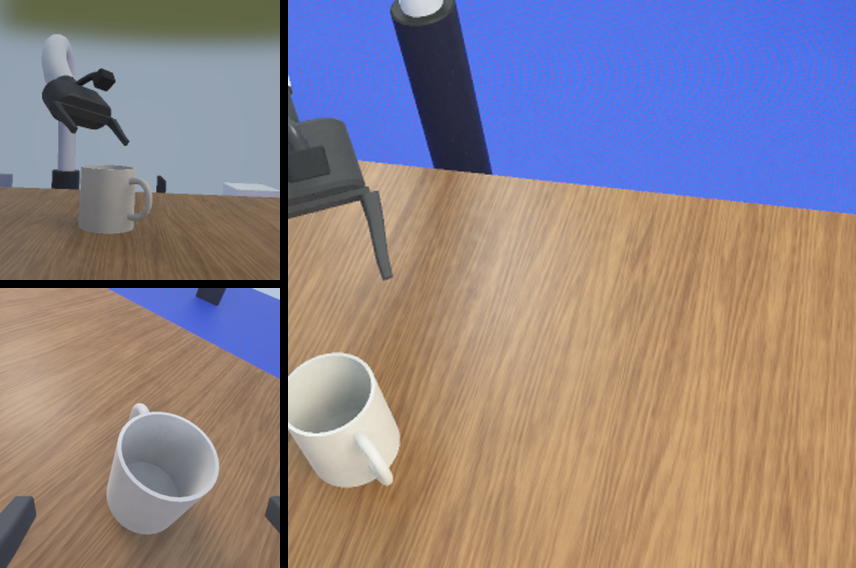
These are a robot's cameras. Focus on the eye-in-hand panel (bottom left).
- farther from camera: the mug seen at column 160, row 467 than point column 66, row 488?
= Yes.
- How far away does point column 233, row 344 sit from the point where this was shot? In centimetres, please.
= 228.2
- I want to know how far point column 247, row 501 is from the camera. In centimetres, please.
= 26.4
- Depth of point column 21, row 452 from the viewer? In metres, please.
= 0.240
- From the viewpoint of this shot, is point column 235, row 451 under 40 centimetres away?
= Yes.
